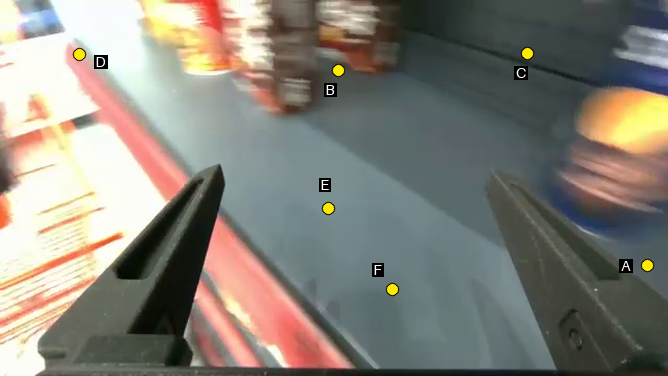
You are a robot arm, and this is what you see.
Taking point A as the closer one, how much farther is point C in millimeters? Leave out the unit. 80
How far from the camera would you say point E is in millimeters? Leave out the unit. 280
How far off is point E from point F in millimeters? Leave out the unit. 84
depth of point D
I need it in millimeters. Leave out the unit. 478
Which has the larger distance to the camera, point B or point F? point B
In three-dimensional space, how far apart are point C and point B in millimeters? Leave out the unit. 210
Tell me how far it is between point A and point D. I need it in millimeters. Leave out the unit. 672
